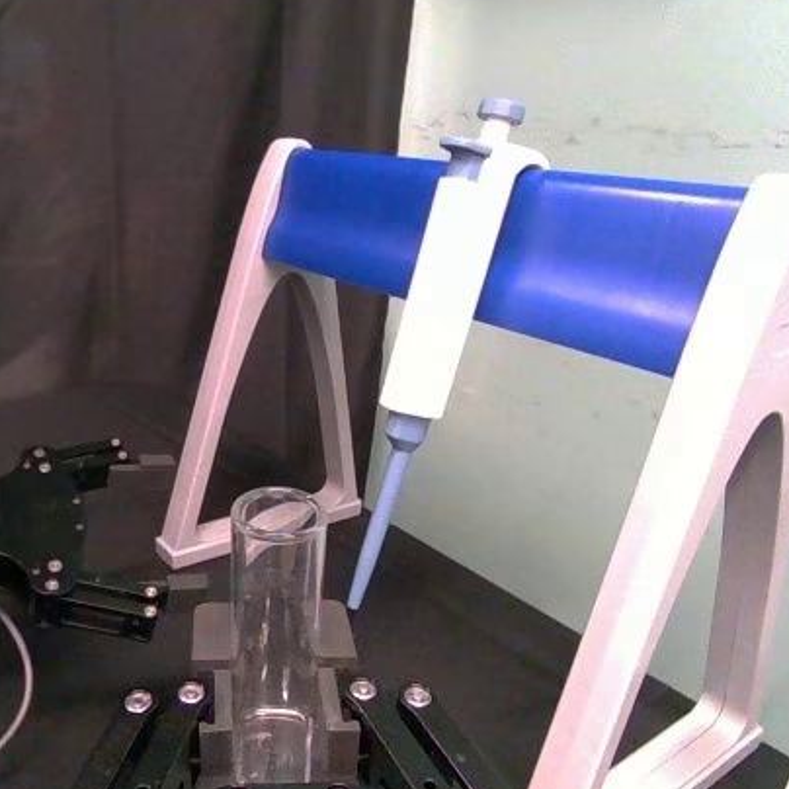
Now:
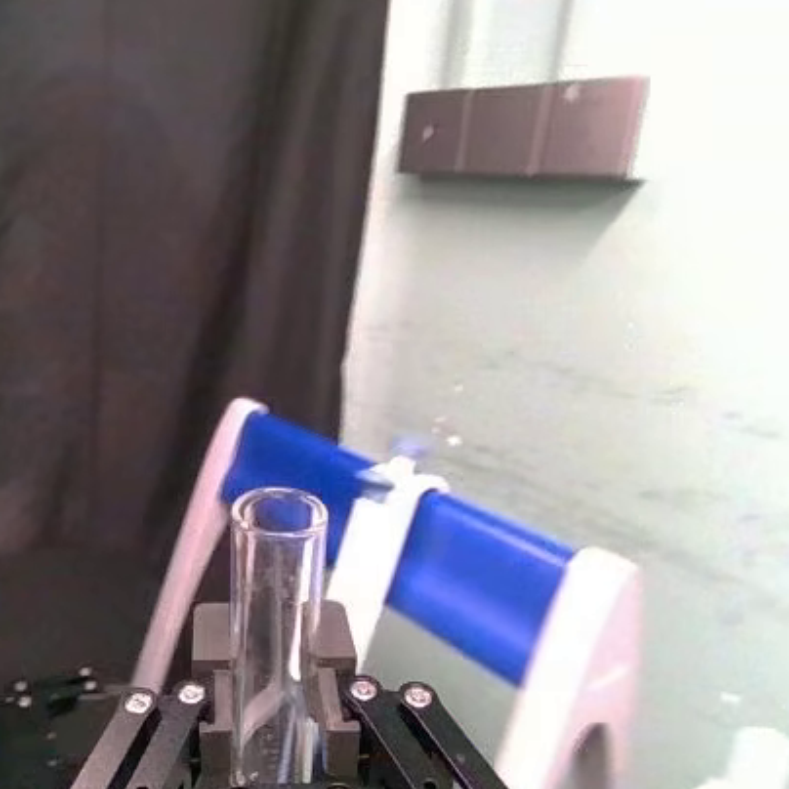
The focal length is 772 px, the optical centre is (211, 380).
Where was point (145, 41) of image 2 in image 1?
out of view
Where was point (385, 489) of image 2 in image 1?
[478, 157]
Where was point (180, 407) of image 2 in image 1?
[214, 224]
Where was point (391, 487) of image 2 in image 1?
[485, 154]
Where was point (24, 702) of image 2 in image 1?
[44, 468]
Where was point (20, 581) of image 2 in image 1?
[51, 416]
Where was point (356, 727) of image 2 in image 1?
on the gripper
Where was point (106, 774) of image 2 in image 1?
on the gripper
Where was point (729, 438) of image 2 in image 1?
out of view
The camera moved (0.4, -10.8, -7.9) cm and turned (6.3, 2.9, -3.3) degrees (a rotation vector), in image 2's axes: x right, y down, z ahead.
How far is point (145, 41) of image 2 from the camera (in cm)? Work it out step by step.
Match in image 1: out of view, so can't triangulate
Estimated depth ≈ 78.0 cm
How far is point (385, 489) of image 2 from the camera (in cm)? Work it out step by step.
Match in image 1: (478, 157)
Lens distortion: small
Without the rotation = (478, 157) rotated by (-6.3, -2.9, 3.3) degrees = (439, 263)
Parallax in y = 263 - 489 = -226 px
Pixels from centre = 263 - 380 = -117 px
Depth = (focal length * move down - pixels from centre * move ahead) / parallax = (772 * (-10.8) - (-117) * (-7.9)) / (-226) = (-8337.6 - 924.3) / (-226) = -9261.9 / (-226) = 41.0 cm
